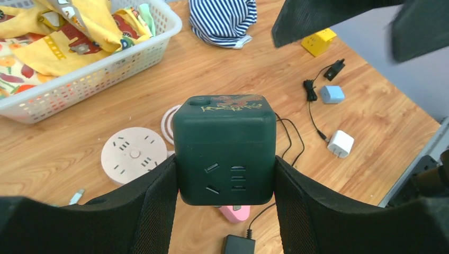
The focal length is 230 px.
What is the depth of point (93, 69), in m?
0.337
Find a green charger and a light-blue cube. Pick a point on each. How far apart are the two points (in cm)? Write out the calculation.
Green charger: at (223, 124), depth ~ 11.6 cm
Light-blue cube: at (331, 92), depth ~ 54.8 cm
Gap in the image plane ~ 26.4 cm
Depth gap = 54.8 - 11.6 = 43.2 cm
Straight-line distance = sqrt(gap in the image plane**2 + depth gap**2) = sqrt(26.4**2 + 43.2**2) = 50.6 cm
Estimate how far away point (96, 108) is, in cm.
42.1
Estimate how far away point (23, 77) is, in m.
0.379
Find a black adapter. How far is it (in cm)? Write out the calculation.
Location: (337, 66)
Opposite edges: (326, 78), (344, 59)
Size in pixels = sqrt((344 - 326)**2 + (78 - 59)**2) = 26 px
Real size ~ 6.8 cm
Distance from the camera = focal length * real size / size in pixels = 230 * 6.8 / 26 = 60.2 cm
